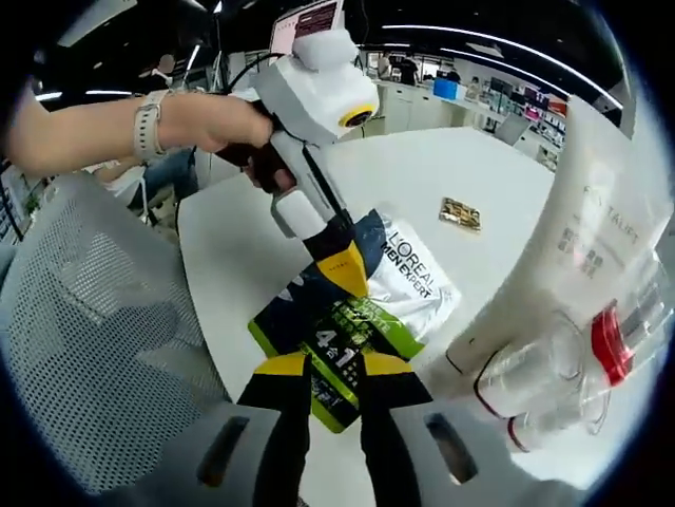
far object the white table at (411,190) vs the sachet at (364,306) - The white table
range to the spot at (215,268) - 21.3 cm
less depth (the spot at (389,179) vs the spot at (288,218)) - The spot at (288,218)
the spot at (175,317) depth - 17.0 cm
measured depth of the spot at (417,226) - 25.9 cm
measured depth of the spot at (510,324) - 7.0 cm
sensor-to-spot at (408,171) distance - 36.8 cm
